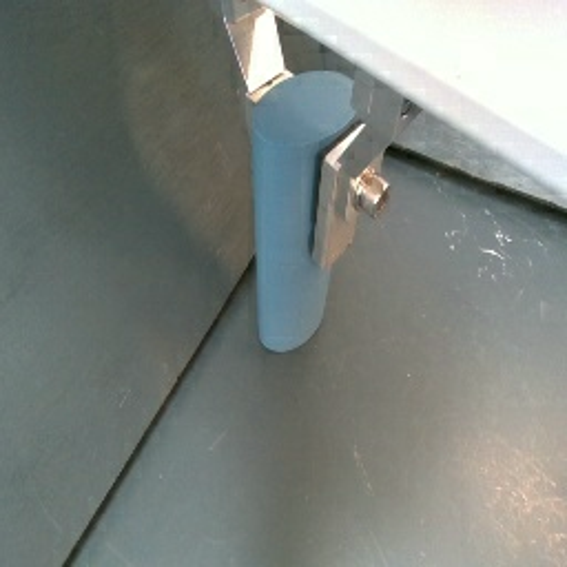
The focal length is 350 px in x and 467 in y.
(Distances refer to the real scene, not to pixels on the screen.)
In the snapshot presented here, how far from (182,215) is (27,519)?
11.6 centimetres

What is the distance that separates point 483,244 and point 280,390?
0.154m

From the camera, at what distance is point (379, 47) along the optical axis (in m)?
0.073

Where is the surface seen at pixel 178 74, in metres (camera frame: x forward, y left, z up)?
(0.187, 0.054, 0.086)

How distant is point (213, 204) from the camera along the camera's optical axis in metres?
0.196

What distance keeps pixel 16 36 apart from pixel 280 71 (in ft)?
0.353

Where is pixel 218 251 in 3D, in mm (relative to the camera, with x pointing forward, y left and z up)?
(196, 33, 15)

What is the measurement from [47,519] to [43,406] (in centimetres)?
3.3

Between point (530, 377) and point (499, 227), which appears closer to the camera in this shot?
point (530, 377)

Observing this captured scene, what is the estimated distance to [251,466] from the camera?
160 mm

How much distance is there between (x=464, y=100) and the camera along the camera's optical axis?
0.065m

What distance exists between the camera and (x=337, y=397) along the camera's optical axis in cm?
17.6

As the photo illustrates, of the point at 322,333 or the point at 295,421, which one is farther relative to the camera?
the point at 322,333

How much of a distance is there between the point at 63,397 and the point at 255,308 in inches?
3.94

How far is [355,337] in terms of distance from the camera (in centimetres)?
19.2

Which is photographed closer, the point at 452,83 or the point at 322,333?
the point at 452,83

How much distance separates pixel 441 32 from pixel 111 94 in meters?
0.149

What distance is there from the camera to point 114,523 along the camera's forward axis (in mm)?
149

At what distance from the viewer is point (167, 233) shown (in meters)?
0.176

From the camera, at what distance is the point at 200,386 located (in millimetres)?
179

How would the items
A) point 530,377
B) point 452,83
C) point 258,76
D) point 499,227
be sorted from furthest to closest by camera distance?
1. point 499,227
2. point 530,377
3. point 258,76
4. point 452,83

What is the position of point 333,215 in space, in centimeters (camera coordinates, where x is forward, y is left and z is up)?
(12.2, -2.0, 1.8)

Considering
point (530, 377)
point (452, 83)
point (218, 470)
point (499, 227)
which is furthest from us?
point (499, 227)
